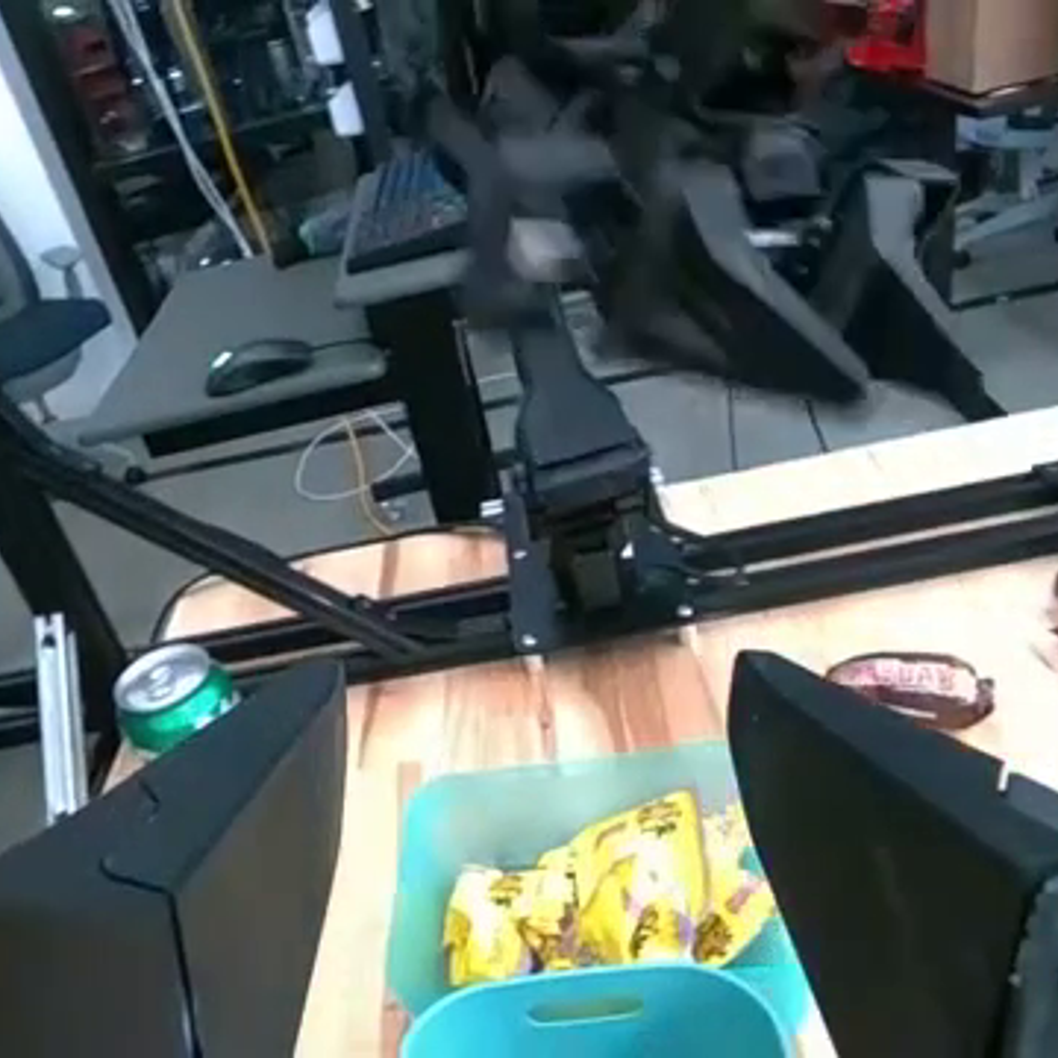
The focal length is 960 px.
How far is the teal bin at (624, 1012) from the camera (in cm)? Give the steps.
Physical size ≈ 12.9 cm
Edge pixels: (427, 1010), (768, 1010)
Apparent size = 768 - 427 = 341 px
Depth = focal length * physical size / apparent size = 960 * 12.9 / 341 = 36.3 cm
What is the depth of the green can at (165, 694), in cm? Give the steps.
Physical size ≈ 6.1 cm
Edge pixels: (121, 726), (215, 661)
Apparent size = sqrt((215 - 121)^2 + (726 - 661)^2) = 114 px
Depth = focal length * physical size / apparent size = 960 * 6.1 / 114 = 51.4 cm
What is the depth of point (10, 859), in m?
0.061
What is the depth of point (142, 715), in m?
0.520
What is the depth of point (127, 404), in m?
1.112
